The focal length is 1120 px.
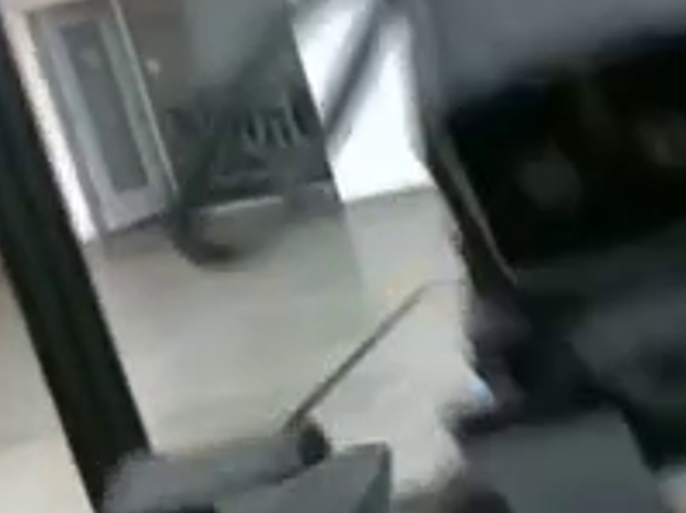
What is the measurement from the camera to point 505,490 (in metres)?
0.159

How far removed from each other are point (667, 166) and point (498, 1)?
3.6cm

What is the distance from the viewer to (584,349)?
6.74 inches

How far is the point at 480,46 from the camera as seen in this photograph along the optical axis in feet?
0.530

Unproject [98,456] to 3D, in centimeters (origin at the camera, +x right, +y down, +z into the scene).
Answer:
(-13.7, 11.4, 65.6)

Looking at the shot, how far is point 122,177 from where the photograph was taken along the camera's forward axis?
241.72 inches

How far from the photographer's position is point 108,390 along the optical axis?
652 mm

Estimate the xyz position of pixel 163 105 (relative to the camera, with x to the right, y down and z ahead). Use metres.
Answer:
(-0.919, -0.796, 6.094)

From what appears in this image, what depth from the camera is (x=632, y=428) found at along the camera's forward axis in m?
0.160

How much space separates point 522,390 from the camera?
0.572 ft

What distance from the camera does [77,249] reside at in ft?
2.116

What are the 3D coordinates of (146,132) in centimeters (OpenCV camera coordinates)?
(-100.8, -65.0, 609.7)

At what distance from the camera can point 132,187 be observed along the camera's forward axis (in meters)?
6.150

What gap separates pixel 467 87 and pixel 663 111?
2.9cm

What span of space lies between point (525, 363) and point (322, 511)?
94 mm
